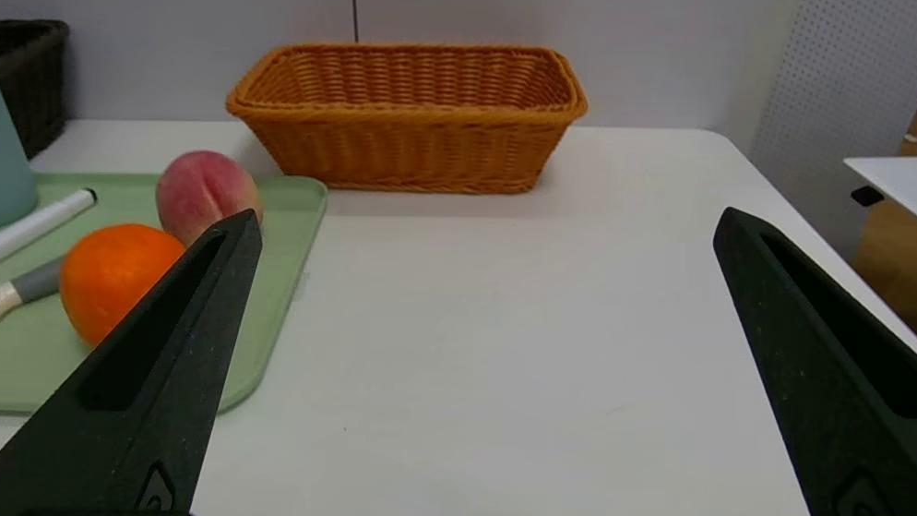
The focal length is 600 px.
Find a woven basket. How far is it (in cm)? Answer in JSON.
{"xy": [374, 117], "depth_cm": 45.8}
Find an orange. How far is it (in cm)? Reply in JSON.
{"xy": [119, 260], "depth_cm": 31.8}
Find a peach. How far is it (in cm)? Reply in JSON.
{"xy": [205, 193], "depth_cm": 40.8}
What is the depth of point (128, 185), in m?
0.533
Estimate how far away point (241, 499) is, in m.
0.274
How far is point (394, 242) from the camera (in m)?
0.467
